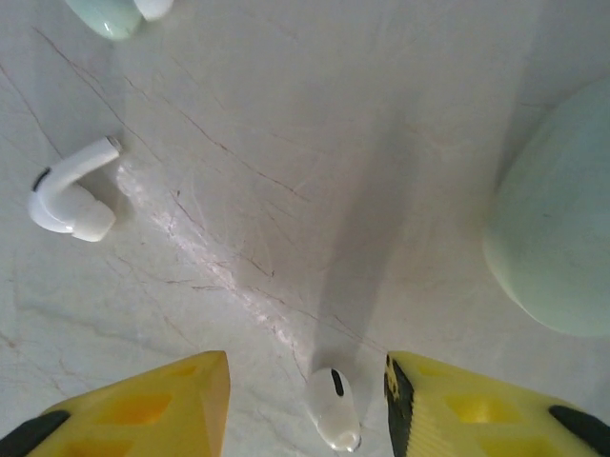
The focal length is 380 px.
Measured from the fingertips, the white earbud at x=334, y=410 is 3.4 centimeters away.
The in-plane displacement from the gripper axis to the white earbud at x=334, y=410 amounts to 0.9 centimeters right and 3.0 centimeters down.
